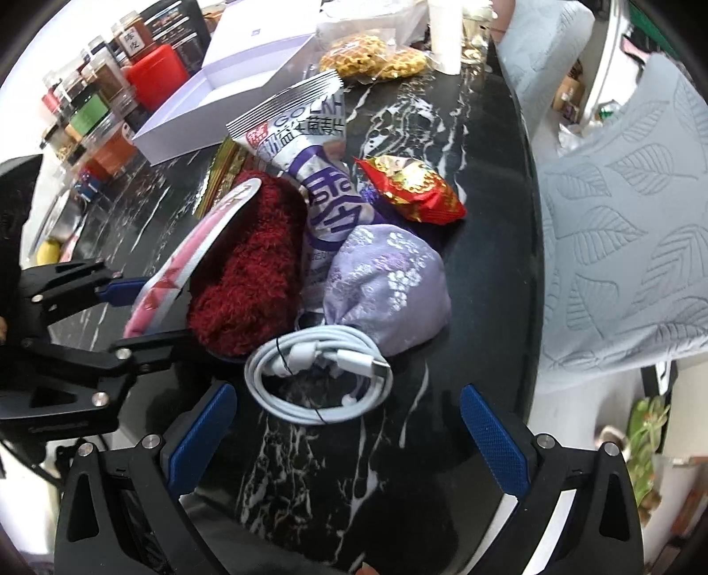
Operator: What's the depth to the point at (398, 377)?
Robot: Around 5.5 inches
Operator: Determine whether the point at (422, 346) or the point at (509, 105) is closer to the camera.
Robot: The point at (422, 346)
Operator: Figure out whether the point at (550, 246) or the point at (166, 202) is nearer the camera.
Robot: The point at (166, 202)
